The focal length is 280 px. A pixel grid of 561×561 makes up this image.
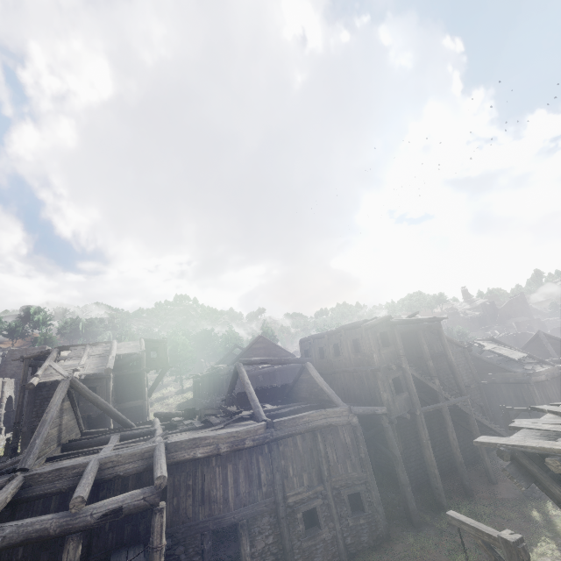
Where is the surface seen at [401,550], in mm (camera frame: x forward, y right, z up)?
(12539, 5388, -12088)

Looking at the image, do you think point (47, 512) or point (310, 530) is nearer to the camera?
point (47, 512)

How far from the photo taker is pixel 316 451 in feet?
44.5

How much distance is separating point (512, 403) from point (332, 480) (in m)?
19.7

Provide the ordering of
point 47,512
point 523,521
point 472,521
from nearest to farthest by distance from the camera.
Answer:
1. point 472,521
2. point 47,512
3. point 523,521

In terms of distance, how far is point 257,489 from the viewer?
1209 centimetres

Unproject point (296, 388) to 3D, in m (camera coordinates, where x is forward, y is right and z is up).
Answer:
(20.62, 1.19, -7.96)

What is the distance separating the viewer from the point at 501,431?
63.3 feet

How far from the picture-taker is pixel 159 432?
45.8ft

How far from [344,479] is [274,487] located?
3583mm

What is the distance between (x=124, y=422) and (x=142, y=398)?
32.4 feet

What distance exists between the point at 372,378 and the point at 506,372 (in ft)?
50.5

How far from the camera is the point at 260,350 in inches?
1319

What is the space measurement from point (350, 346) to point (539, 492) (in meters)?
12.4

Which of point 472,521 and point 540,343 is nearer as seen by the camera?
point 472,521

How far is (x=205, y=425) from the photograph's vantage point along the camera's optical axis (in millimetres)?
14453

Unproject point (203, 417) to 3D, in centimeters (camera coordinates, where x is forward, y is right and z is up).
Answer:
(1507, -412, -737)

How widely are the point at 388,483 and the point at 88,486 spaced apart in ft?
57.2

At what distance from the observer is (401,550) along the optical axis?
496 inches

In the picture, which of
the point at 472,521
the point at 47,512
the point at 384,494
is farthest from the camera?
the point at 384,494

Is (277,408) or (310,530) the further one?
(277,408)

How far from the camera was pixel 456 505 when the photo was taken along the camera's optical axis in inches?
618

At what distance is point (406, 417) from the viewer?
16188mm
